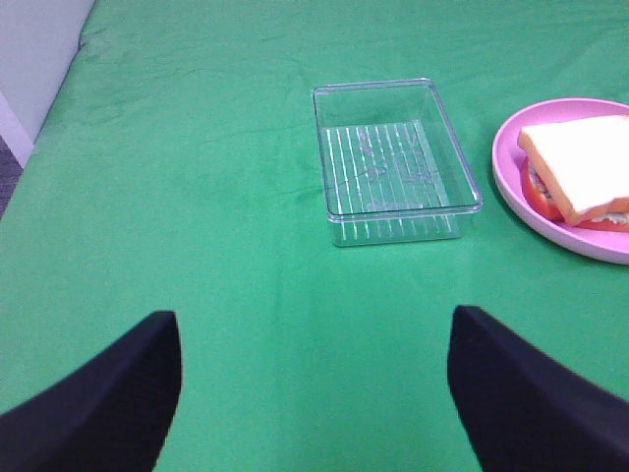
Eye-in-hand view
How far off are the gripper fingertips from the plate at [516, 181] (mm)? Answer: 421
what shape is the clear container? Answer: It's a rectangular open-topped box.
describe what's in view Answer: A clear container sits on a green surface next to a pink plate holding a sandwich, with two dark gripper fingertips at the bottom.
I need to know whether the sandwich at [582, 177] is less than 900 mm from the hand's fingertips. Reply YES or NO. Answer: YES
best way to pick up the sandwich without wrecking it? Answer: gently, gripping across its sides
